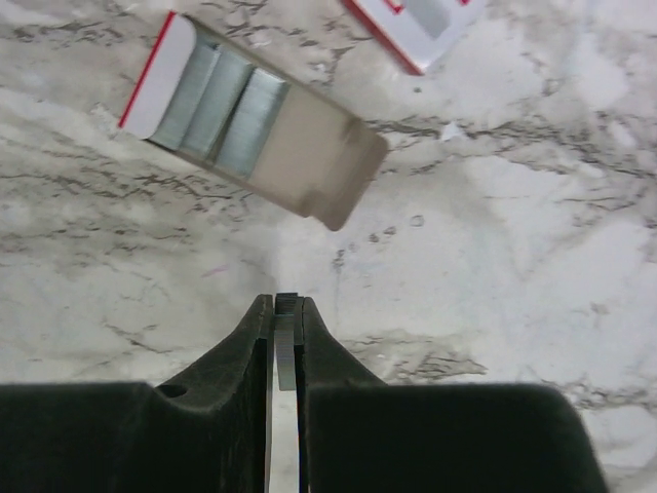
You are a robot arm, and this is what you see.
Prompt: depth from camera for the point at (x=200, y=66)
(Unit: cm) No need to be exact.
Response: 13 cm

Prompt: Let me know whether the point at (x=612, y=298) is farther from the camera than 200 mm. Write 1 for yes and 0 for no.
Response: 1

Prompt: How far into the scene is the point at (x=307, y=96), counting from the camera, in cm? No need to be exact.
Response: 15 cm

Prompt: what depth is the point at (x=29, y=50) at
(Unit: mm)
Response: 127 mm

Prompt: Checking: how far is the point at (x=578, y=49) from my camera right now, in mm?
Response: 172 mm

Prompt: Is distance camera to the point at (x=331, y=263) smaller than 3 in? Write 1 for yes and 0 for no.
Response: 0

